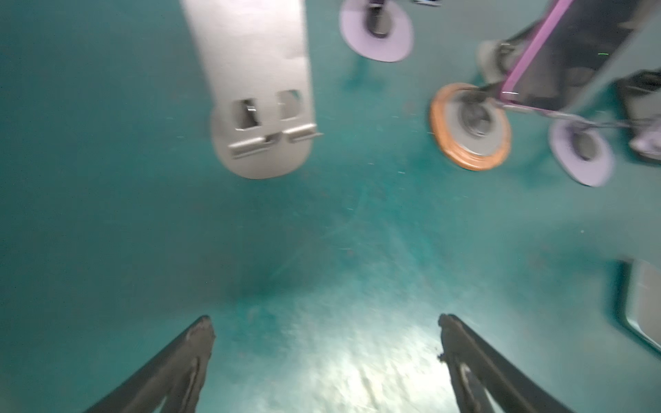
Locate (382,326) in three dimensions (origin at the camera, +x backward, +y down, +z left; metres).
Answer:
(-0.186, 0.095, -0.045)

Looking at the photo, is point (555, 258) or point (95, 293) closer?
point (95, 293)

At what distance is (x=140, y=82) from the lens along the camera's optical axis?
19.1 cm

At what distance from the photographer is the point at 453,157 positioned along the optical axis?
0.23 m

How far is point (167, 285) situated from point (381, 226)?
0.17 m

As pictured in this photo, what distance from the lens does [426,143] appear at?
0.24 metres

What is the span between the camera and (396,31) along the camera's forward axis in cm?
26.0

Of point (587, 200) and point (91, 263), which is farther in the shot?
point (587, 200)

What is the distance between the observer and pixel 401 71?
25.0 centimetres

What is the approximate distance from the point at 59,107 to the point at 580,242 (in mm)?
492

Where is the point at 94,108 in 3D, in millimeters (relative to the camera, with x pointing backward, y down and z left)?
(-179, -66, 180)

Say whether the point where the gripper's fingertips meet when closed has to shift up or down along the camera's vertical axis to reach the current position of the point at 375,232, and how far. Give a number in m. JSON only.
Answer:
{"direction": "up", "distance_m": 0.024}

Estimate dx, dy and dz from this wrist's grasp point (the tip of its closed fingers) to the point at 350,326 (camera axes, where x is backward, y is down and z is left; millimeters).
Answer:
(-87, 41, -19)

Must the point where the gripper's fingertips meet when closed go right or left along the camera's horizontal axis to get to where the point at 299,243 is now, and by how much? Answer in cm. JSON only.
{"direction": "left", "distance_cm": 2.1}

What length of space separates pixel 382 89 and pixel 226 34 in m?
0.17

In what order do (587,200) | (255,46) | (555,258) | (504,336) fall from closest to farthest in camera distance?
(255,46) → (504,336) → (555,258) → (587,200)

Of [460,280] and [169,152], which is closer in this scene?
[169,152]

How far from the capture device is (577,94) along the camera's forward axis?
181 mm

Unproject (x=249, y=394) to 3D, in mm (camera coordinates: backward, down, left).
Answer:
(-158, 124, 53)

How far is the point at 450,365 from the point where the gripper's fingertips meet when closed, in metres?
0.05

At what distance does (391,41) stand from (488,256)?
231 millimetres

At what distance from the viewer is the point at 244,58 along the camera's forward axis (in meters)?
0.13

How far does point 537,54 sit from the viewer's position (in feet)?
0.51

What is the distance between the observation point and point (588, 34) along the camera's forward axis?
152mm

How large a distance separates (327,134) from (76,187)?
192mm

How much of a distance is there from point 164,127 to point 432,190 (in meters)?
0.24

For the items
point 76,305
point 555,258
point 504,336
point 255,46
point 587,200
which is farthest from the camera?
point 587,200
